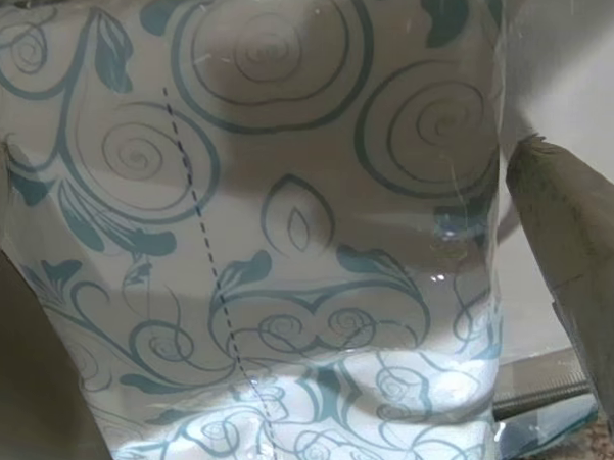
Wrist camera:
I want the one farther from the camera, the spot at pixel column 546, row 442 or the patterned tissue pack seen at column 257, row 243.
The spot at pixel column 546, row 442, I'd say.
